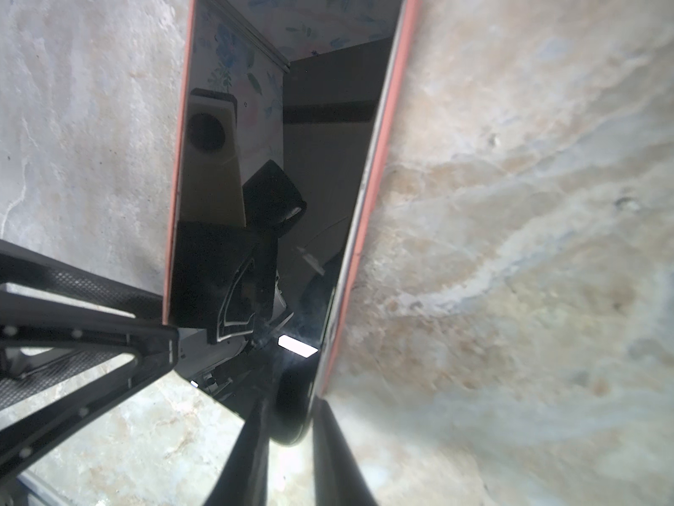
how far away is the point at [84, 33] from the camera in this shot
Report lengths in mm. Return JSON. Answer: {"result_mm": 112}
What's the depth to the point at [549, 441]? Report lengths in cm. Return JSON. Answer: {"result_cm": 9.6}
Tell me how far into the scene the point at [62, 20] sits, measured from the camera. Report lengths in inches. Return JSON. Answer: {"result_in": 4.5}
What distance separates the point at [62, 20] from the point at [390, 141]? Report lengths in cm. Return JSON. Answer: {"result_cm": 16.2}
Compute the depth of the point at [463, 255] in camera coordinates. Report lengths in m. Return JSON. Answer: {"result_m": 0.093}
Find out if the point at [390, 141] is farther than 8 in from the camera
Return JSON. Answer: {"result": false}
